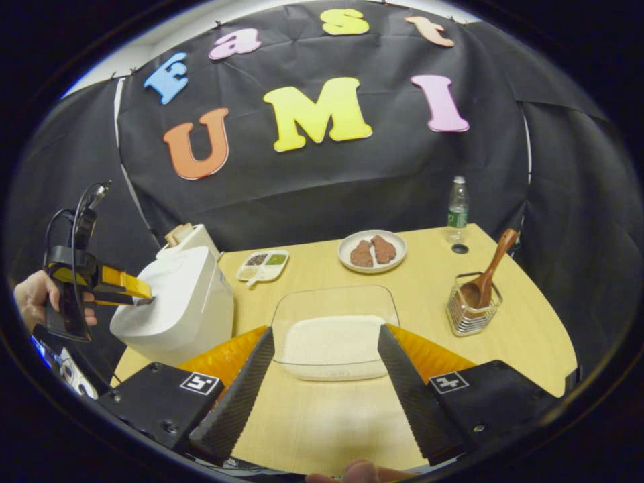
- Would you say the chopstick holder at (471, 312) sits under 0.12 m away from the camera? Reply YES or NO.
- NO
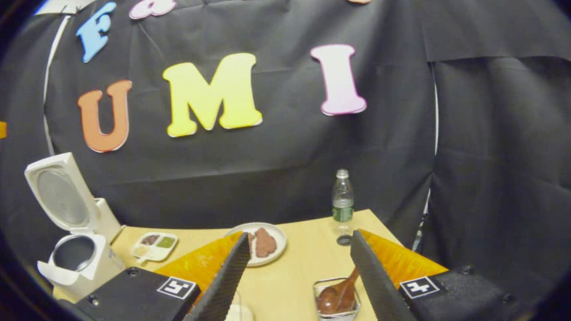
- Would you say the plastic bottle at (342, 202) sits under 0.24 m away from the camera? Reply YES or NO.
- NO
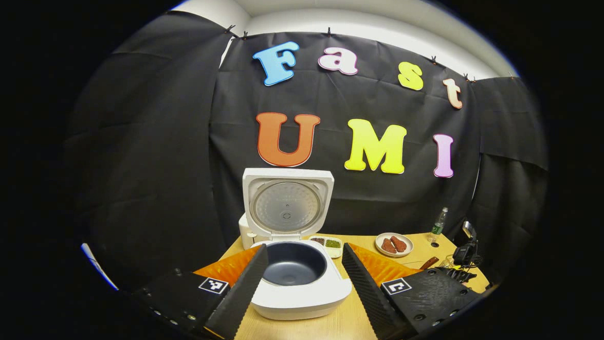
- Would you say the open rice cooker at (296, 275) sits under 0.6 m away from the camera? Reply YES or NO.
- YES
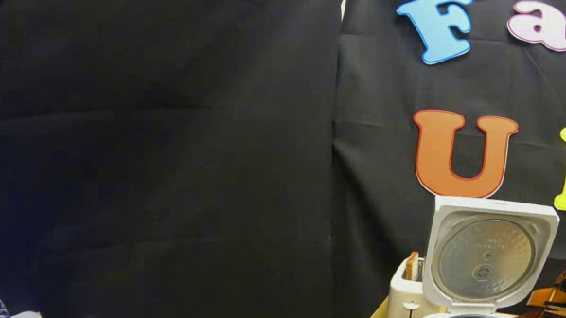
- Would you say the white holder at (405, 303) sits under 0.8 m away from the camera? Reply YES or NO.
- YES
